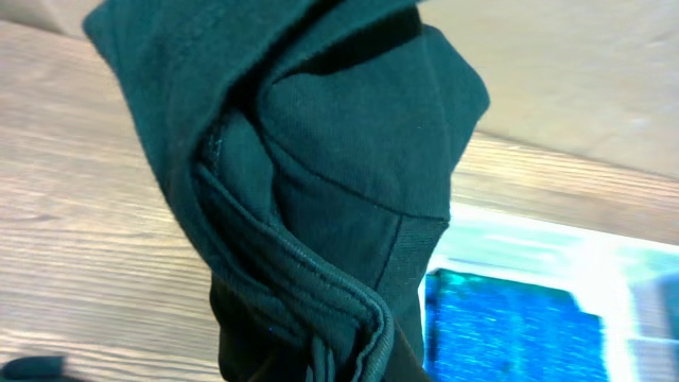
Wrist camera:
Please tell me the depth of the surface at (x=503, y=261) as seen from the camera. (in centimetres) In this image, the depth of the surface at (x=503, y=261) is roughly 45.1 centimetres.
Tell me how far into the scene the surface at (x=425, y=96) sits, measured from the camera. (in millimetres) From the lens, the surface at (x=425, y=96) is about 109 millimetres away.
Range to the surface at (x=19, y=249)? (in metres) The camera sees the surface at (x=19, y=249) at a depth of 0.376 metres.
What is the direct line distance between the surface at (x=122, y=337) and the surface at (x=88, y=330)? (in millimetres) From the surface at (x=122, y=337) to the surface at (x=88, y=330) it is 35 millimetres.
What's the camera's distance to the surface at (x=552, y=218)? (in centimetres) The range from the camera to the surface at (x=552, y=218) is 52.8 centimetres.
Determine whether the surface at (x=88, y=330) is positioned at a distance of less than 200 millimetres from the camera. no
